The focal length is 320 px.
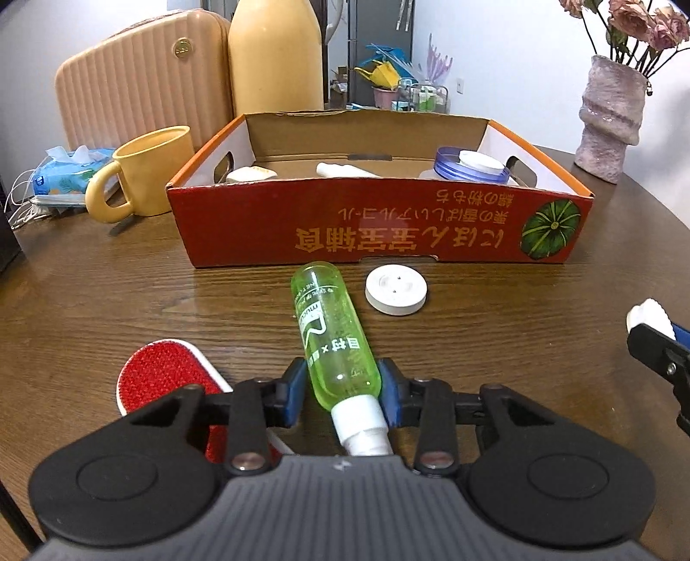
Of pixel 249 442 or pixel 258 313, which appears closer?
pixel 249 442

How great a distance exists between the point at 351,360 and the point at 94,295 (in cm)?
23.0

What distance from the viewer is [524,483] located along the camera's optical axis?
1.85 inches

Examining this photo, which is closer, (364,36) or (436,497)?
(436,497)

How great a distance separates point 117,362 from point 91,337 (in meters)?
0.04

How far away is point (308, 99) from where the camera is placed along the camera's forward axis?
0.41 metres

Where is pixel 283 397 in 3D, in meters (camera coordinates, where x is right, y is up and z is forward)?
(-0.020, -0.036, 0.101)

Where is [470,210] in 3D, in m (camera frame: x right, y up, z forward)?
(0.087, 0.053, 0.206)

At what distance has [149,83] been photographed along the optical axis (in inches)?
12.98

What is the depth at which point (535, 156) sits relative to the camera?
0.895 feet

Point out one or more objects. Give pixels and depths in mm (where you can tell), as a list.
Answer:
- vase [613, 121]
- white tube [345, 170]
- red cardboard box [387, 232]: 219 mm
- red brush [166, 376]: 133 mm
- white round disc [396, 290]: 206 mm
- yellow mug [150, 172]: 273 mm

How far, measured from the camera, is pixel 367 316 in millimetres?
203

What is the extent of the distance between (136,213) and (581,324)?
44.6 centimetres

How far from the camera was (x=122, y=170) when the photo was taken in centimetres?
26.4

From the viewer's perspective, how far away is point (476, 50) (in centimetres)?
121.9

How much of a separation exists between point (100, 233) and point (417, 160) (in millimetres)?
409

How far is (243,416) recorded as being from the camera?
78mm

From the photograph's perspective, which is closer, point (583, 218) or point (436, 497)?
point (436, 497)
